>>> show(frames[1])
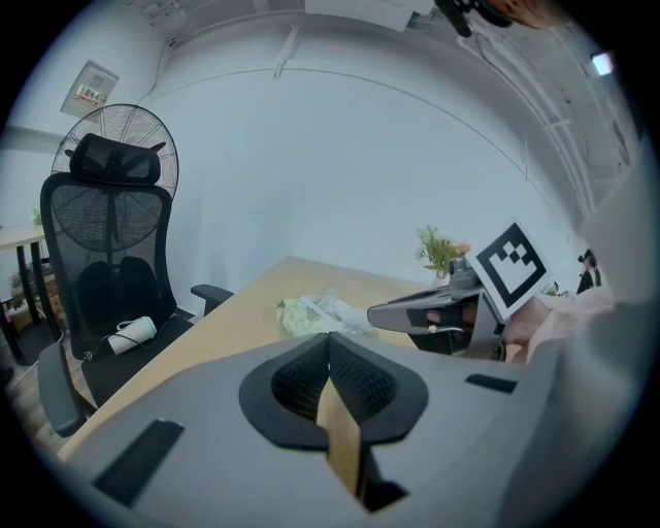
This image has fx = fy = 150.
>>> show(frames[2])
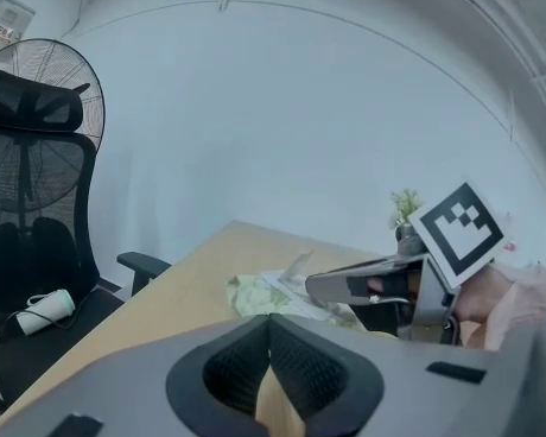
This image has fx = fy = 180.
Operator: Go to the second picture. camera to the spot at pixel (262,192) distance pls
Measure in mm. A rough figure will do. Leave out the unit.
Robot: 866
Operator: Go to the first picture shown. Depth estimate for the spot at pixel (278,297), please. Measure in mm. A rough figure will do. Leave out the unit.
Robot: 379
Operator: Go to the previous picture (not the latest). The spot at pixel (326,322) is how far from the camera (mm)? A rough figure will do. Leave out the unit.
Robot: 212
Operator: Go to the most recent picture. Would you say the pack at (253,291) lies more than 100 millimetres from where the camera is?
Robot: yes
